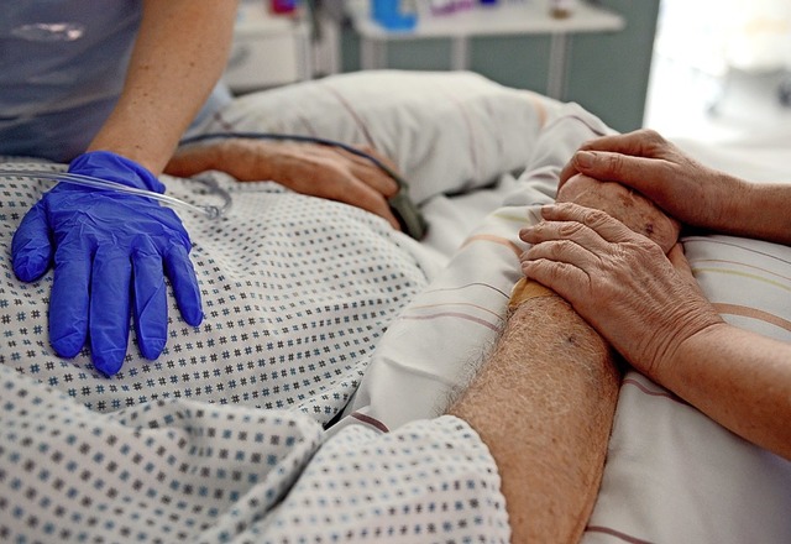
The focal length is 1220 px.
From the camera's viewpoint, the farther of the white pillow at pixel column 407, row 123 and the blue latex glove is the white pillow.
As far as I can tell, point column 647, row 407 is 106.2 cm from the camera.
Point column 397, row 292 is at a depth of 126.5 cm.
Looking through the camera, point column 558, row 249 is about 113.6 cm away.
The camera is separated from point column 373, row 408 by 107.8 cm.
